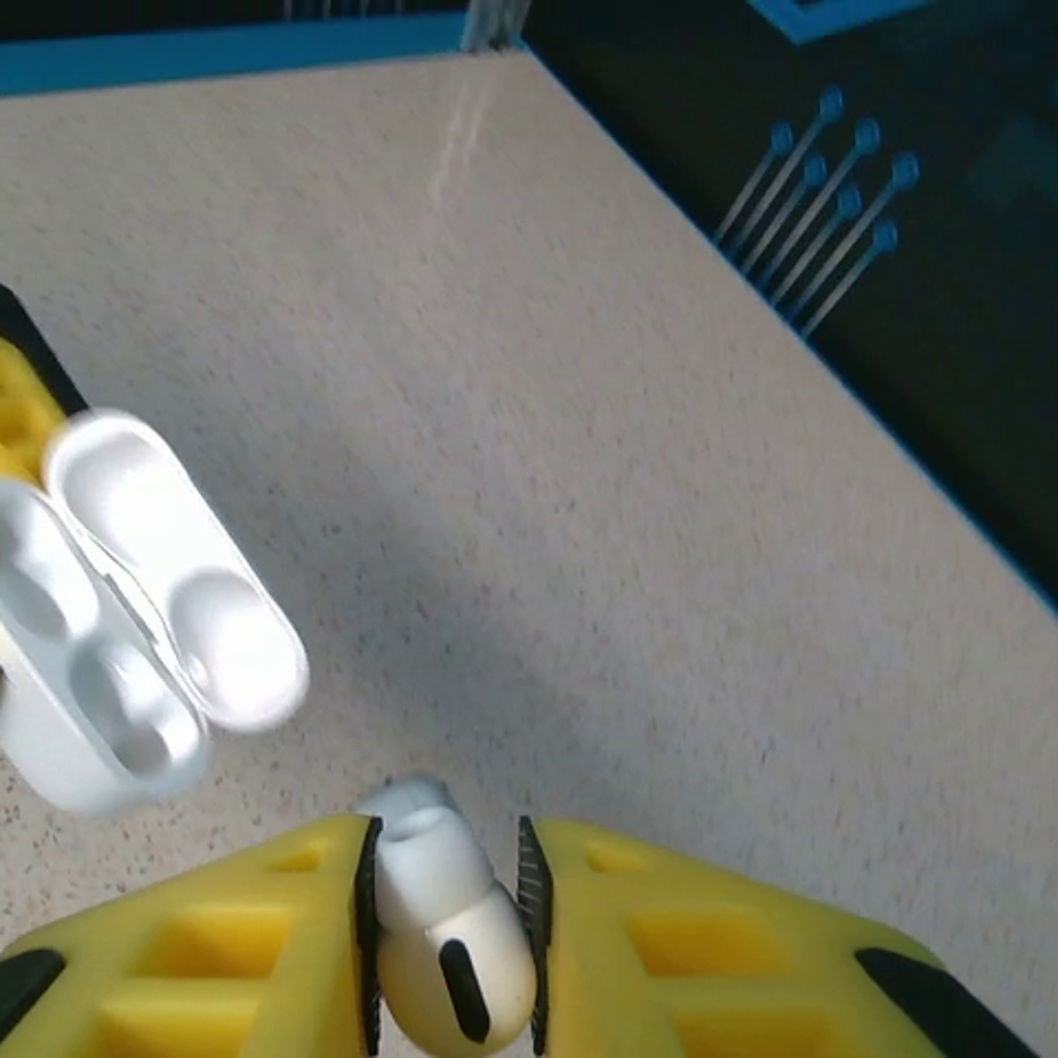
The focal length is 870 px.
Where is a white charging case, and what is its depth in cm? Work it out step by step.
Location: (124, 618)
Edges: (5, 479), (204, 770)
Span in the image = √((204 − 5)² + (770 − 479)²) = 353 px
True span ≈ 5.8 cm
Depth = focal length × true span / span in the image = 870 × 5.8 / 353 = 14.3 cm
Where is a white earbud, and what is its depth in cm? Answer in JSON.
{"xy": [452, 948], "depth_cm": 8.1}
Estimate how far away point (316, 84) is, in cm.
67.4
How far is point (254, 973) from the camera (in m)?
0.07
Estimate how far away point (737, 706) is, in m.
0.46
